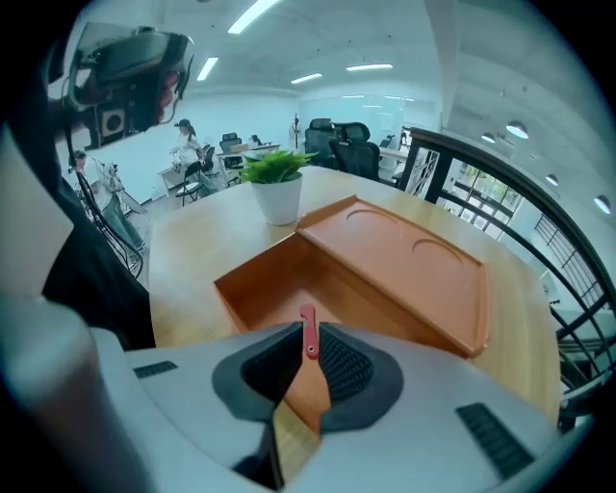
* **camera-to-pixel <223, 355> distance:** 5.0 cm
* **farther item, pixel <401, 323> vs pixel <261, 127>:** Pixel <261, 127>
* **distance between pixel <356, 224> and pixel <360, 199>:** 7.5 cm
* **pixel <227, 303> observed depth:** 14.8 cm
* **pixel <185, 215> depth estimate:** 38.5 cm
